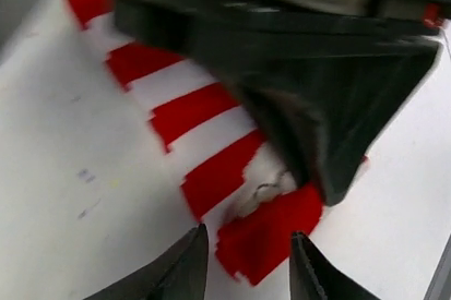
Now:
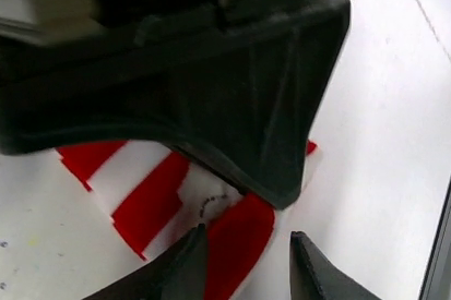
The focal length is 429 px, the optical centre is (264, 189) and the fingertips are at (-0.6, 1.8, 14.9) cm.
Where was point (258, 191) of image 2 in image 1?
[324, 182]
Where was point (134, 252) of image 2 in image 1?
[194, 216]
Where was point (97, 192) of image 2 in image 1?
[176, 155]
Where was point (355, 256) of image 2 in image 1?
[372, 264]
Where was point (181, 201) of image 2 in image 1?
[244, 179]
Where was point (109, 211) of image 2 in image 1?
[182, 173]
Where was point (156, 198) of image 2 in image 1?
[225, 170]
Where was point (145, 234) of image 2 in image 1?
[208, 201]
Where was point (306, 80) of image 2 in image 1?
[387, 97]
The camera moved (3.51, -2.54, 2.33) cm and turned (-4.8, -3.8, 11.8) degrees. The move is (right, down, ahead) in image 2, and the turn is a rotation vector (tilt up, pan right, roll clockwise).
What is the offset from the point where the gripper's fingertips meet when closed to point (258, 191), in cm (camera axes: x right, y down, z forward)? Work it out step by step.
In image 1: (324, 182)
Lens distortion: small
Without the rotation = (324, 182) rotated by (4.8, 3.8, -11.8) degrees = (347, 131)
Parallax in x = 347 - 258 = 89 px
Pixels from centre = 347 - 264 = 83 px
Depth = (focal length * move right - pixels from centre * move ahead) / parallax = (429 * 3.51 - 83 * 2.33) / 89 = (1505.79 - 193.39) / 89 = 1312.4 / 89 = 14.7 cm
Right of the camera = (x - centre x) * depth / focal length = (258 - 264) * 14.7 / 429 = -0.2 cm
Down from the camera = (y - centre y) * depth / focal length = (191 - 189) * 14.7 / 429 = 0.1 cm
Offset = (right, down, depth) - fingertips = (-0.2, 0.1, 14.7) - (-0.6, 1.8, 14.9) = (0.4, -1.7, -0.2) cm
If I closed now, would that point be between the fingertips? maybe
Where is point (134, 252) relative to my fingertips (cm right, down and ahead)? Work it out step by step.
In image 1: (194, 216)
Lens distortion: small
Without the rotation = (194, 216) rotated by (4.8, 3.8, -11.8) degrees = (226, 191)
Parallax in x = 226 - 134 = 92 px
Pixels from centre = 226 - 264 = -38 px
Depth = (focal length * move right - pixels from centre * move ahead) / parallax = (429 * 3.51 - (-38) * 2.33) / 92 = (1505.79 - (-88.54)) / 92 = 1594.33 / 92 = 17.3 cm
Right of the camera = (x - centre x) * depth / focal length = (134 - 264) * 17.3 / 429 = -5.2 cm
Down from the camera = (y - centre y) * depth / focal length = (252 - 189) * 17.3 / 429 = 2.5 cm
Offset = (right, down, depth) - fingertips = (-5.2, 2.5, 17.3) - (-0.6, 1.8, 14.9) = (-4.6, 0.7, 2.4) cm
If I closed now, would that point be between the fingertips? no
